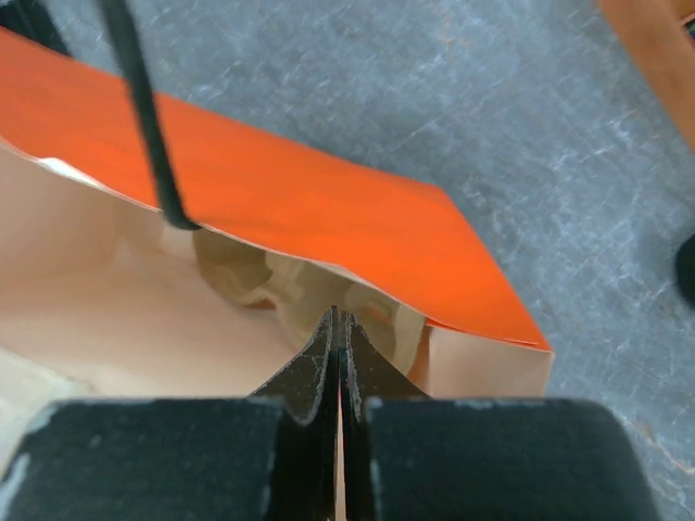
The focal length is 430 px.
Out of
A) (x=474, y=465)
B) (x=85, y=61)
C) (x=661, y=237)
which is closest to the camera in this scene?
(x=474, y=465)

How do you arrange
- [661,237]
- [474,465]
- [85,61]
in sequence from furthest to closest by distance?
[661,237]
[85,61]
[474,465]

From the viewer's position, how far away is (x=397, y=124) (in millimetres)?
375

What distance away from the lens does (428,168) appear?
1.228ft

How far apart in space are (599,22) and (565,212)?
188 millimetres

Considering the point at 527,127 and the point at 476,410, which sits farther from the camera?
the point at 527,127

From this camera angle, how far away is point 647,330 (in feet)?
1.237

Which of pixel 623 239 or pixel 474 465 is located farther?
pixel 623 239

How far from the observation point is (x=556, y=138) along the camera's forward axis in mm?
385

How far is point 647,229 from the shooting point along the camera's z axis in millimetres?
385

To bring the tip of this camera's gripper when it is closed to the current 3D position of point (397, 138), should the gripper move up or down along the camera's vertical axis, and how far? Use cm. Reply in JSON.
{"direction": "up", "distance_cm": 12.9}

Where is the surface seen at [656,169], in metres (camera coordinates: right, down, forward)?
(0.289, -0.085, 0.390)

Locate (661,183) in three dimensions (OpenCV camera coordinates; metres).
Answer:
(0.293, -0.072, 0.389)

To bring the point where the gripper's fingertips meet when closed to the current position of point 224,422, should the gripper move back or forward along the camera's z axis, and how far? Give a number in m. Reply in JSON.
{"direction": "back", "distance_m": 0.116}

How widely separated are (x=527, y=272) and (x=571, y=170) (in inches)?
4.09

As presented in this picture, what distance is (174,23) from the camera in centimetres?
36.8

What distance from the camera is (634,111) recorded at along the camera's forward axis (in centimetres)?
39.3

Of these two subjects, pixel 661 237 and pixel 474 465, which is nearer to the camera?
pixel 474 465

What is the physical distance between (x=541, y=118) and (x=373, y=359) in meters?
0.368

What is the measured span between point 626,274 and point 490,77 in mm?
216

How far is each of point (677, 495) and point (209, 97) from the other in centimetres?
53.4

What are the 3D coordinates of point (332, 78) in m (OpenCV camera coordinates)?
(-0.011, -0.162, 0.374)

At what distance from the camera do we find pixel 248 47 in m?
0.371

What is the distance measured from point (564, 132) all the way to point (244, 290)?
12.50 inches

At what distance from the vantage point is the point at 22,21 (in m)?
0.358

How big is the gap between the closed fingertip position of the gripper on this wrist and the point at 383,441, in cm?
11.6

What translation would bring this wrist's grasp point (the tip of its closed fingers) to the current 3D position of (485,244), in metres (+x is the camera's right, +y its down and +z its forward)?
(0.125, -0.035, 0.223)
